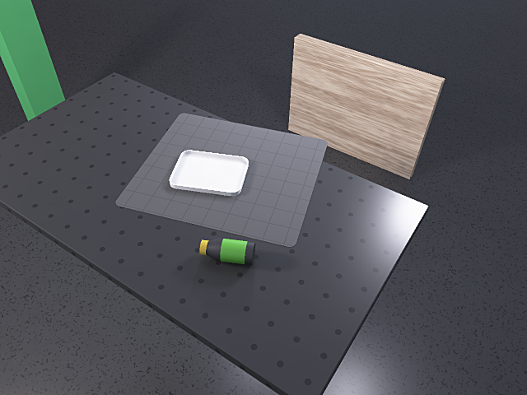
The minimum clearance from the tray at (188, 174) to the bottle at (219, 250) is 6.0 in.
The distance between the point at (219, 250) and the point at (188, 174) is 10.9 in.
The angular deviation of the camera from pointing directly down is 45°.
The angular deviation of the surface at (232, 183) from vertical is 90°.
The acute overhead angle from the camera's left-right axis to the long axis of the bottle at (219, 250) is 8°.
